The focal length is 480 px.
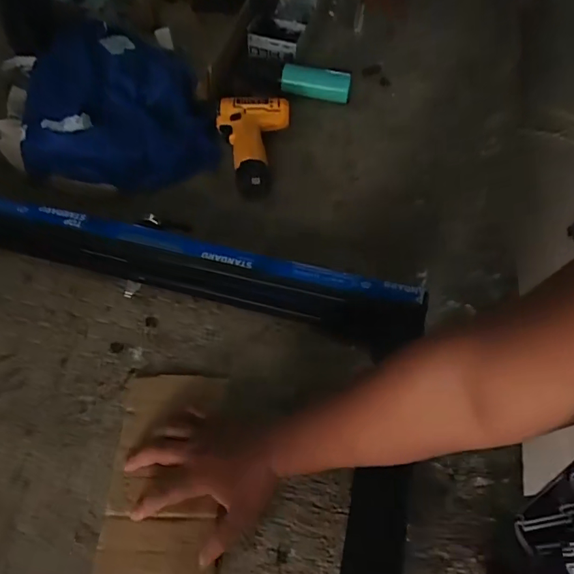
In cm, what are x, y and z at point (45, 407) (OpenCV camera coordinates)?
(-27.8, 13.9, 55.3)

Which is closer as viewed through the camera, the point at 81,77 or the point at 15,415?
the point at 15,415

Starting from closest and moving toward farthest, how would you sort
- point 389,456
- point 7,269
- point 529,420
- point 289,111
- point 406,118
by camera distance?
point 529,420
point 389,456
point 7,269
point 289,111
point 406,118

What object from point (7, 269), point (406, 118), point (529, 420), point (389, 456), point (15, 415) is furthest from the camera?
point (406, 118)

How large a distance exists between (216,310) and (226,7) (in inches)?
26.17

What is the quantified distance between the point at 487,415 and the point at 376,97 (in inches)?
27.43

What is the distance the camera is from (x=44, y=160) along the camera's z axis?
2.271ft

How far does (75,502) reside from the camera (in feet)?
1.642

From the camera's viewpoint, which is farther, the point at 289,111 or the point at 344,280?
the point at 289,111

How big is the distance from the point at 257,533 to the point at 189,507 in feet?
0.244

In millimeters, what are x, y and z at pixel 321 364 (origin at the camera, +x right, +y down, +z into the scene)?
(43, 98, 607)

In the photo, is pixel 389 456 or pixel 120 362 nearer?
pixel 389 456

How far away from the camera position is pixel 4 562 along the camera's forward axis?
0.465m

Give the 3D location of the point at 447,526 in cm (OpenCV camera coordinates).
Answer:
(16.7, 24.9, 50.0)

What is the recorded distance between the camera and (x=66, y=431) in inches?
21.21

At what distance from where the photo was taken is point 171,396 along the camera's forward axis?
56.8 cm

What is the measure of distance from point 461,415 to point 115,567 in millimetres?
360

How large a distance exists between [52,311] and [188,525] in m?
0.319

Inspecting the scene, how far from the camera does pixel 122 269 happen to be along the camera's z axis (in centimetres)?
62.9

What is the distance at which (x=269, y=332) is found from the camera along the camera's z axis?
62.4 cm

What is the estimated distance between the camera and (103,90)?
0.712 metres

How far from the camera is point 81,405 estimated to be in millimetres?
549

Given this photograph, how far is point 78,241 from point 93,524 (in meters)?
0.335
